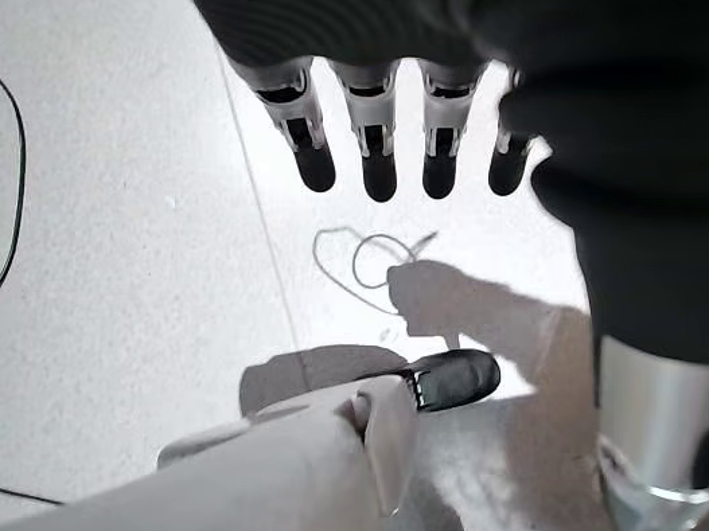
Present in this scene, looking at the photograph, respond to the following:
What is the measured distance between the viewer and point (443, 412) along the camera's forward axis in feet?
1.62

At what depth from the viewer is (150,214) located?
0.58 metres

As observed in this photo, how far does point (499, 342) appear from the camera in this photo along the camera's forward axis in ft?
1.64

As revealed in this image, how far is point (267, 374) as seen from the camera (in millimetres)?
523

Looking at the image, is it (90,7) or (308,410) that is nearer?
(308,410)

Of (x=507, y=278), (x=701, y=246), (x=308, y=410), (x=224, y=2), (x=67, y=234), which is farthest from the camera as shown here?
(x=67, y=234)

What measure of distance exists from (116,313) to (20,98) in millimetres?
339

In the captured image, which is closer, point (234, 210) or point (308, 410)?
point (308, 410)

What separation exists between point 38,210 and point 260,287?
0.32m

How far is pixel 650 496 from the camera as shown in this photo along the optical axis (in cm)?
9.0

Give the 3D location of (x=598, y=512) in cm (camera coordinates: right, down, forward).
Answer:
(28.4, 28.9, 45.0)

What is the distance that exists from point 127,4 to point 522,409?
75.9cm

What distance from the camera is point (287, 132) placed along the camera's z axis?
150mm

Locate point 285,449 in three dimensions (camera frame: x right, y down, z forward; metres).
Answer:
(-0.031, 0.084, 0.188)

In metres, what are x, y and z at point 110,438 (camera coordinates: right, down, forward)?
(-0.299, 0.215, 0.528)

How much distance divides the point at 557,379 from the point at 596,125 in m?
0.50

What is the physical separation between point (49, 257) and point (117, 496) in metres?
0.55

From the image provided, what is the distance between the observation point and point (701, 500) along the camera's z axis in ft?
0.28

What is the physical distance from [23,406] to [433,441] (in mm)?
518

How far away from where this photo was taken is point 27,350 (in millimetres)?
565

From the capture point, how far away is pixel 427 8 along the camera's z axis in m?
0.07

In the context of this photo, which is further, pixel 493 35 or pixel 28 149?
pixel 28 149

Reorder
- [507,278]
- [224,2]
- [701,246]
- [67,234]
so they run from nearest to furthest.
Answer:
[701,246]
[224,2]
[507,278]
[67,234]
